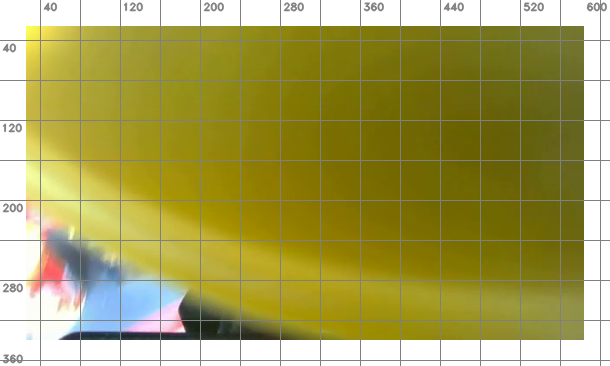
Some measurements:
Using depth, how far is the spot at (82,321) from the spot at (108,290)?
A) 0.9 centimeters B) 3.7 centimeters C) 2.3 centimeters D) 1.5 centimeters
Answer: B
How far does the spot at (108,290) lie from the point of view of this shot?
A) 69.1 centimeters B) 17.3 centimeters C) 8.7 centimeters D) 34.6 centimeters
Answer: D
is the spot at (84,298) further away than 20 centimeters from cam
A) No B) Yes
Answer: B
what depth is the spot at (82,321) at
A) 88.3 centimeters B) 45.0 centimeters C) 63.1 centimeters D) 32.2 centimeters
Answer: D
